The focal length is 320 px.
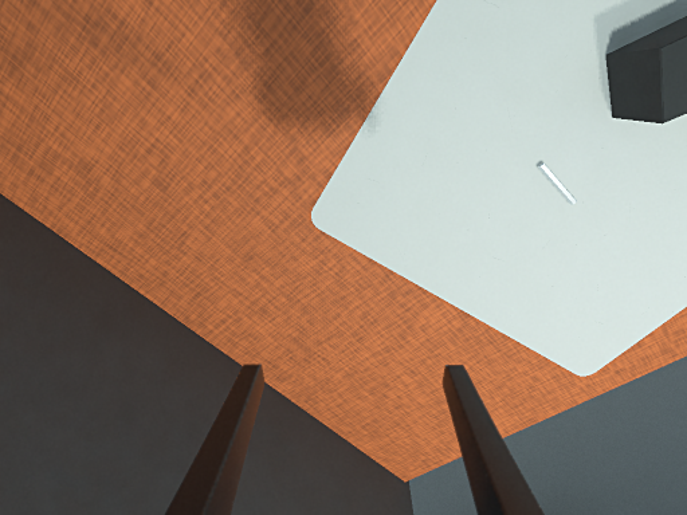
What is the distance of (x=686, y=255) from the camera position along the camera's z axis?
1.102 feet

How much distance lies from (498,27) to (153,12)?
0.268m

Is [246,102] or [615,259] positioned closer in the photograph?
[246,102]

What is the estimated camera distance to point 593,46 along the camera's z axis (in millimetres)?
255

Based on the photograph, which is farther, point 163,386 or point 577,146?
point 163,386

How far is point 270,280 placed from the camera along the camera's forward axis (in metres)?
0.365

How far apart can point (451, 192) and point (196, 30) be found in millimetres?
256

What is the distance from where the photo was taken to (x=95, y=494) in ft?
0.804

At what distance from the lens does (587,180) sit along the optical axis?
303mm

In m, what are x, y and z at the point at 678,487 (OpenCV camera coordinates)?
(1.659, 1.141, 1.611)

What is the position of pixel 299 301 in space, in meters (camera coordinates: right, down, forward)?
(-0.051, 0.051, 0.377)

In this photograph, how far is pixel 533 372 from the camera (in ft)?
1.372

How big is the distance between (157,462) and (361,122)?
13.80 inches

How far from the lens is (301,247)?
34.4 centimetres

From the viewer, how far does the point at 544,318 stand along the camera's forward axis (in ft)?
1.240

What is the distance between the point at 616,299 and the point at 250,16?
0.458 metres

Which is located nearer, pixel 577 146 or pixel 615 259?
pixel 577 146

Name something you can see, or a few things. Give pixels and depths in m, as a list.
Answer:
- box (650, 75): 0.226 m
